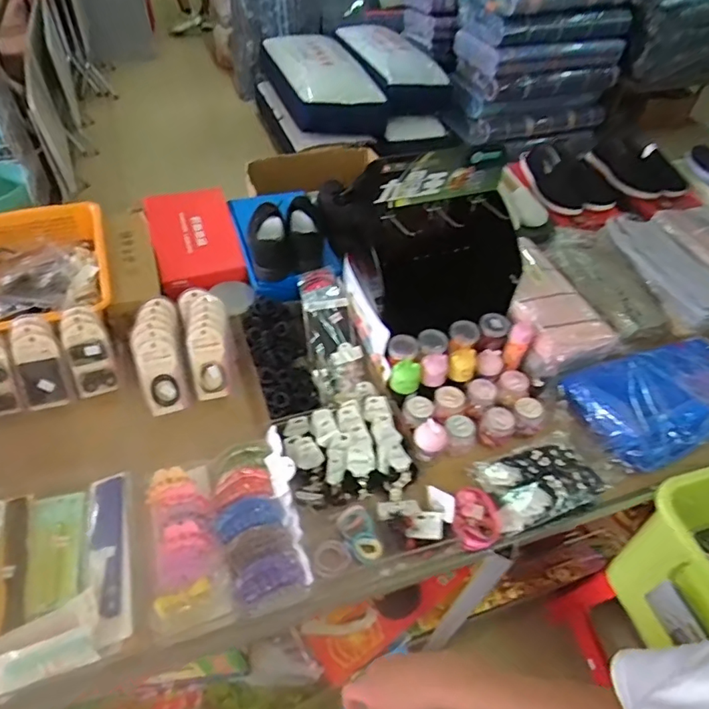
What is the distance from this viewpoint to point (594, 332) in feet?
3.42

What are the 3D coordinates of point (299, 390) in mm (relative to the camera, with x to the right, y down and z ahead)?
(-103, 68, 940)

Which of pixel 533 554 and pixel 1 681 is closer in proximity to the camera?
pixel 1 681

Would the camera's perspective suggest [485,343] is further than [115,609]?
Yes

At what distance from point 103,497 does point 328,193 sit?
796 millimetres

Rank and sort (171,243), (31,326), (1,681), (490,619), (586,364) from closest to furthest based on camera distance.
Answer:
(1,681) < (31,326) < (586,364) < (171,243) < (490,619)

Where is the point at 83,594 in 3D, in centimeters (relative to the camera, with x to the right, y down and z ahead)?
(-38.2, 33.8, 71.1)

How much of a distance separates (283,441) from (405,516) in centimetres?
24.4

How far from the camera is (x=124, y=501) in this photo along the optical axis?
0.80 meters

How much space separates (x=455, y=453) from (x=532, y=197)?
0.73m

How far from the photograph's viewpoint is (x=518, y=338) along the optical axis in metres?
0.99

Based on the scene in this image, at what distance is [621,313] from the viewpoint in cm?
110.1

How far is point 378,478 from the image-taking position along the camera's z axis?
0.87m

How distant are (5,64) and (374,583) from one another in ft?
8.69

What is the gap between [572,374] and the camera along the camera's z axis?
3.305 feet

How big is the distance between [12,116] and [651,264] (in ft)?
8.56

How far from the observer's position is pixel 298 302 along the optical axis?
105.2 centimetres

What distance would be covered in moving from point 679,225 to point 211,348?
1221 mm

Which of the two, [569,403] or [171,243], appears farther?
[171,243]

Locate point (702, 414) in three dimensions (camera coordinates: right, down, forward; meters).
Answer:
(0.651, 0.112, 0.945)

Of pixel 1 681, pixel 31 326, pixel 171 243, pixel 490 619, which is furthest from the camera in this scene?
pixel 490 619

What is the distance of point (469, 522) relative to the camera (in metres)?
0.83

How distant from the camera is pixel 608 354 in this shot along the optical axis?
102.5cm
